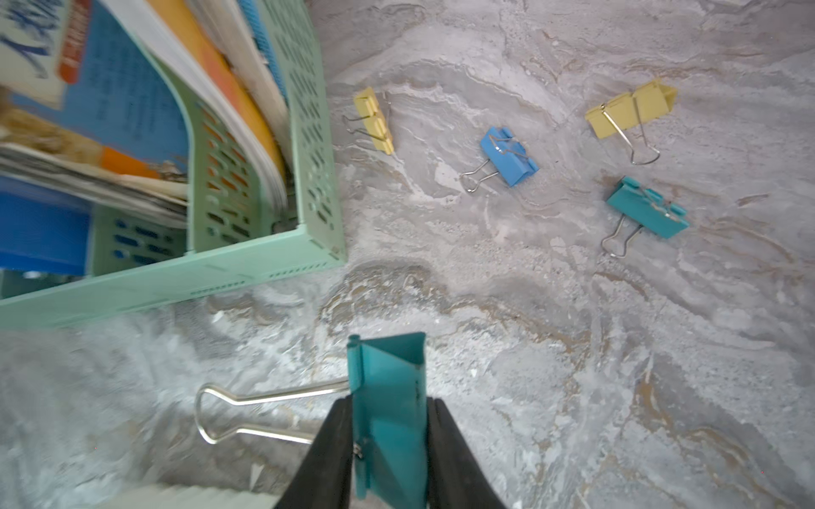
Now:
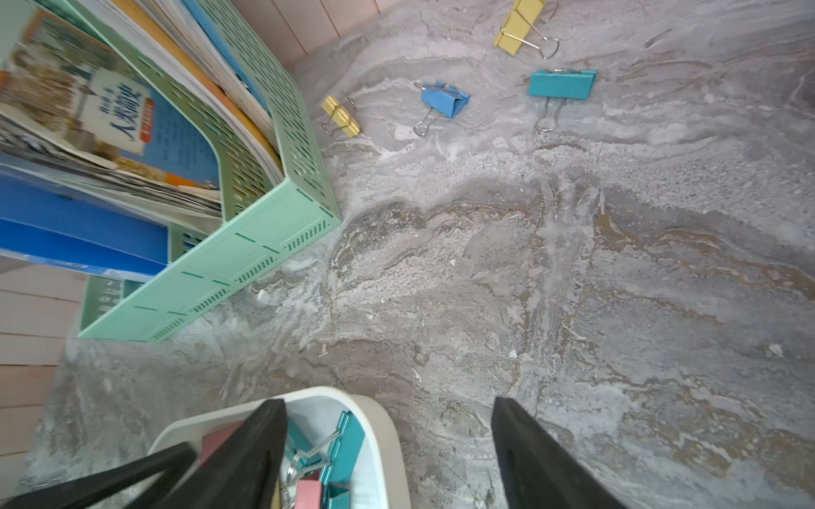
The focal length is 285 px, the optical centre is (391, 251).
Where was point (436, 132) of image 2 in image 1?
[487, 195]
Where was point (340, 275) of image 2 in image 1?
[332, 334]
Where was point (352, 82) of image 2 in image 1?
[392, 68]
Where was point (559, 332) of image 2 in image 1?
[571, 498]
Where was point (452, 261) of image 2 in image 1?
[473, 371]
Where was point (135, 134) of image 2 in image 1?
[49, 64]
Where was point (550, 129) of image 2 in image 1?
[617, 255]
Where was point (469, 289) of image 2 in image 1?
[485, 412]
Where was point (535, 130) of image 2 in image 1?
[600, 249]
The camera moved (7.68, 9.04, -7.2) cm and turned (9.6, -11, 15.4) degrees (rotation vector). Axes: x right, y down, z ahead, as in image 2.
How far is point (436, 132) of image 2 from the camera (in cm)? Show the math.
In image 1: (487, 195)
Lens distortion: small
Without the rotation = (487, 195) rotated by (-9.6, 11, -15.4) degrees = (535, 208)
Parallax in x = 535 - 436 = 99 px
Pixels from centre = 535 - 391 = 144 px
Depth = (focal length * move right - pixels from centre * move ahead) / parallax = (285 * 7.68 - 144 * (-7.2)) / 99 = (2188.8 - (-1036.8)) / 99 = 3225.6 / 99 = 32.6 cm
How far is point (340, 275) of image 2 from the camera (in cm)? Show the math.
In image 1: (332, 334)
Lens distortion: small
Without the rotation = (332, 334) rotated by (-9.6, 11, -15.4) degrees = (417, 393)
Parallax in y = 393 - 275 = 118 px
Pixels from centre = 393 - 251 = 142 px
Depth = (focal length * move down - pixels from centre * move ahead) / parallax = (285 * 9.04 - 142 * (-7.2)) / 118 = (2576.4 - (-1022.4)) / 118 = 3598.8 / 118 = 30.5 cm
